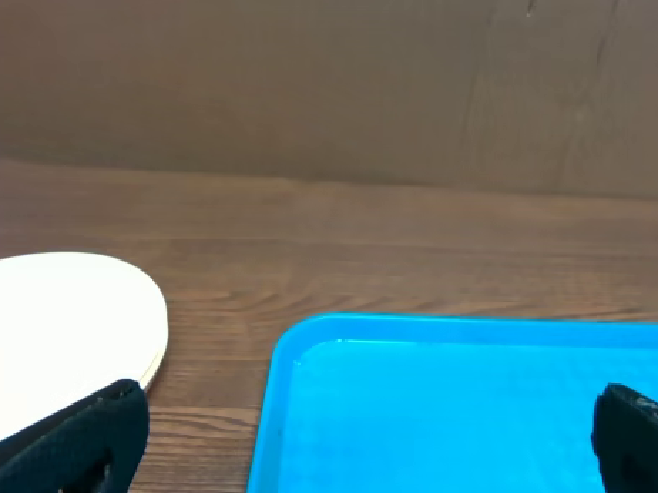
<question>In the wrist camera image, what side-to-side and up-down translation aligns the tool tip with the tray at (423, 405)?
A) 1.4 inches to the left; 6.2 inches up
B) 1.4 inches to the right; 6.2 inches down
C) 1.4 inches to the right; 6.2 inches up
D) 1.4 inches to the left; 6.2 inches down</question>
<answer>B</answer>
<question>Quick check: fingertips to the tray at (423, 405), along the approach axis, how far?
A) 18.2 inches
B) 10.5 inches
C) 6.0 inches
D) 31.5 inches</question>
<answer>C</answer>
